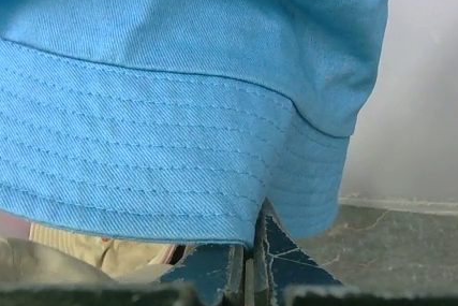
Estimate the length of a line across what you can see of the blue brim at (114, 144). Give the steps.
Real size ~ 4.7 cm
Opposite edges: (91, 234), (135, 70)
Size in pixels = sqrt((135 - 91)**2 + (234 - 70)**2) = 170 px
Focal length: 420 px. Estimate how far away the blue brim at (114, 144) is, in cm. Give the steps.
Depth = focal length * real size / size in pixels = 420 * 4.7 / 170 = 11.6 cm
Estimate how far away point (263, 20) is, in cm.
14.0
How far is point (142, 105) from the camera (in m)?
0.115
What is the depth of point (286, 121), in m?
0.144
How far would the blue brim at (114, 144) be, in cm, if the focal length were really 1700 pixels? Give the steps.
Depth = focal length * real size / size in pixels = 1700 * 4.7 / 170 = 47.0 cm
